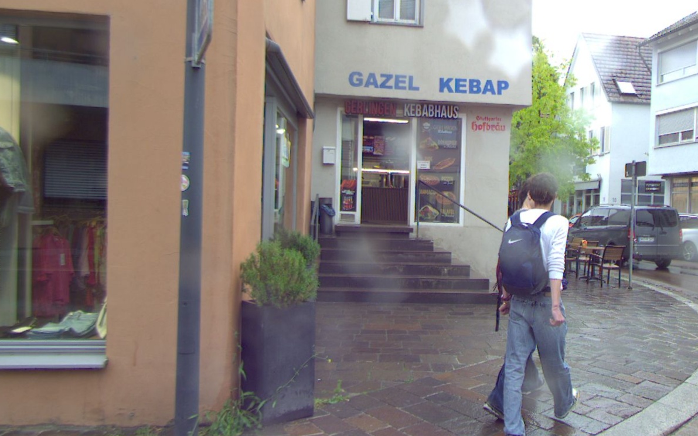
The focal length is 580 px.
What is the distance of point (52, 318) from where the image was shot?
18.8 ft

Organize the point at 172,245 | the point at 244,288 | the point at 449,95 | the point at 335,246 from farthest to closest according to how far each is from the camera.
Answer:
the point at 449,95 > the point at 335,246 > the point at 244,288 > the point at 172,245

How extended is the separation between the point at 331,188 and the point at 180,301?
755cm

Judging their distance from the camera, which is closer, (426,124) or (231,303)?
(231,303)

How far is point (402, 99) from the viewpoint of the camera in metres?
11.1

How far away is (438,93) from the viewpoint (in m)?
10.8

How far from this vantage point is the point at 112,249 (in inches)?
160

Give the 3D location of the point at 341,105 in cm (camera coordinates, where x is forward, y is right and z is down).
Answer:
(1116, -12, -207)

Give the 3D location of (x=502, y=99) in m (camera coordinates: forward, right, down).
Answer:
(10.83, 2.95, -2.19)

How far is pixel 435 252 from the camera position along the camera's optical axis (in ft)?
32.0

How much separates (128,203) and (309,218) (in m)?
6.54

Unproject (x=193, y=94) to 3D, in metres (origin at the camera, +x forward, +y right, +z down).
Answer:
(3.86, -0.97, -0.76)

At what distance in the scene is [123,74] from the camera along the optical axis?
403 cm

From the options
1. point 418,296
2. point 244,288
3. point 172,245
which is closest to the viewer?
point 172,245

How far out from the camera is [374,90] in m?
10.8

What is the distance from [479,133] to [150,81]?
26.7 feet

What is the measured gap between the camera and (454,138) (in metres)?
11.1

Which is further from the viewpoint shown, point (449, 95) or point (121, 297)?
point (449, 95)

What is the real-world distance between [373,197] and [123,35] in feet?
36.6

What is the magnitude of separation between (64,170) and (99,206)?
21.0 ft

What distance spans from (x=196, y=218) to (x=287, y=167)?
4.89 metres

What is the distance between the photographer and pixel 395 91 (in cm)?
1080

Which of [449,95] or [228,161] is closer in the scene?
[228,161]
